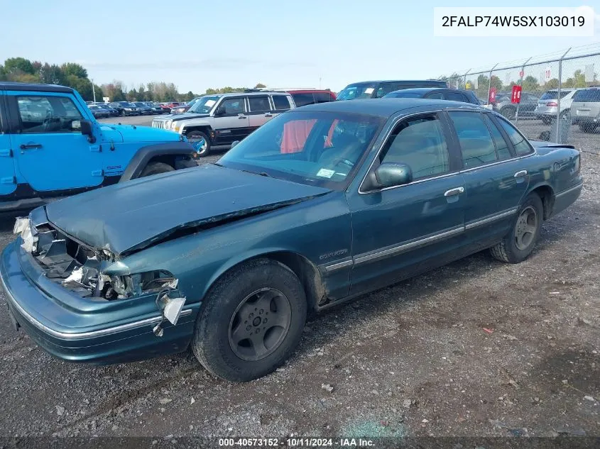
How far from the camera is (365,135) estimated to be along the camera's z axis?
12.1 ft

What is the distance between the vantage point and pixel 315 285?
3281 mm

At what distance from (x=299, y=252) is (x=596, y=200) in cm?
661

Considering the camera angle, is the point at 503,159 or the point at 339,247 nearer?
the point at 339,247

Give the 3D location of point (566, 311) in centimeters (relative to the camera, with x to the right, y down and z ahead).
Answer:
(216, 70, 402)

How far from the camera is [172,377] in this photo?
310cm

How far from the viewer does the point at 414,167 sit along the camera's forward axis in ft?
12.5

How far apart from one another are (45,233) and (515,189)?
3.93 m

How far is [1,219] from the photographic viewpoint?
7164 mm

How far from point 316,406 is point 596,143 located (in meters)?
14.4

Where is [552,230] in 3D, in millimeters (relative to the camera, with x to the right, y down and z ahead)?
(3196, 72, 6273)

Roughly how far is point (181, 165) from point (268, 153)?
3.70 metres

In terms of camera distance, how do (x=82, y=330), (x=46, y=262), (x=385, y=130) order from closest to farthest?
(x=82, y=330) < (x=46, y=262) < (x=385, y=130)

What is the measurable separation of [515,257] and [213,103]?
440 inches

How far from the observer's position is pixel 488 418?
107 inches

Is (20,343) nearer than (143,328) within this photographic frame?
No

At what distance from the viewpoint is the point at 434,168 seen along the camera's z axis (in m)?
3.96

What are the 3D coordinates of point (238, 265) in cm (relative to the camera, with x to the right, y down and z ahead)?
(-35, 24, 286)

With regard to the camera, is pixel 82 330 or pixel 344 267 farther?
pixel 344 267

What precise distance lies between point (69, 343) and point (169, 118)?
12297mm

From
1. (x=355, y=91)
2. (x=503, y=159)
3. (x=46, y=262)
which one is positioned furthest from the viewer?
(x=355, y=91)

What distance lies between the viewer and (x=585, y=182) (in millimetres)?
9000

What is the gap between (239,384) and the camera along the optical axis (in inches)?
119
